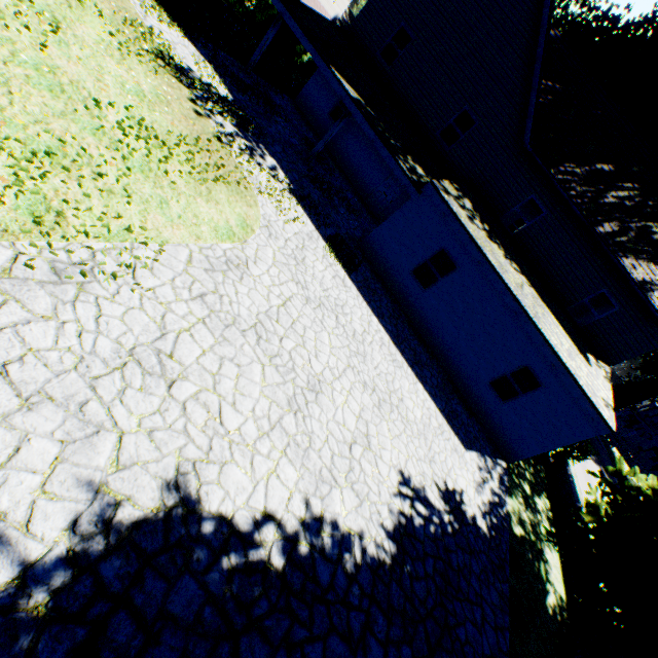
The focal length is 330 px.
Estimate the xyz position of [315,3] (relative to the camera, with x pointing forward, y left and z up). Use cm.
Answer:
(3659, 154, 3619)

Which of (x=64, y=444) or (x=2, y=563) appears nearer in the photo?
(x=2, y=563)

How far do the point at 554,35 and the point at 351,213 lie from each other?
14.2 m

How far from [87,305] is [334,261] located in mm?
7395

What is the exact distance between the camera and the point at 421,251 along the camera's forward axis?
12219mm

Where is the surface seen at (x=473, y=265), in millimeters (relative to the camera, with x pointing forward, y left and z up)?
(11500, -5049, 2210)

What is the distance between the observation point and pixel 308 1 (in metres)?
36.0

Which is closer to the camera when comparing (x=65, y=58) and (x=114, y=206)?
(x=114, y=206)

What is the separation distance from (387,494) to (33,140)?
27.3ft

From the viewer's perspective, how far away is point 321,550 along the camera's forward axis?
4734mm

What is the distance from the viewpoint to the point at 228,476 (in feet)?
14.2

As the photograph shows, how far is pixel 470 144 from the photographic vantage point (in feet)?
49.3

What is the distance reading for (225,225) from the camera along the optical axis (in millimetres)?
7293

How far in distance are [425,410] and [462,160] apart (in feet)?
40.0

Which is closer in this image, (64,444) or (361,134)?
(64,444)

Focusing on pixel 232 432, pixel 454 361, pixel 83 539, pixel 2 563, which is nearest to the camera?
pixel 2 563

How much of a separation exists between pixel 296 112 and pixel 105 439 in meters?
18.7

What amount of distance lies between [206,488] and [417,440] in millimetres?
5804

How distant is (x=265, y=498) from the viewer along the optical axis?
4.55 metres

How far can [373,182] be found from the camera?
57.1 feet

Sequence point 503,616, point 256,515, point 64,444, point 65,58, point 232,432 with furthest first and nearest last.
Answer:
point 503,616 > point 65,58 > point 232,432 > point 256,515 > point 64,444

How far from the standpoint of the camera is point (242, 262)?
7.00 meters

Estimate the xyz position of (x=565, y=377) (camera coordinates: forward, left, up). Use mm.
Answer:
(10875, -7833, -1614)
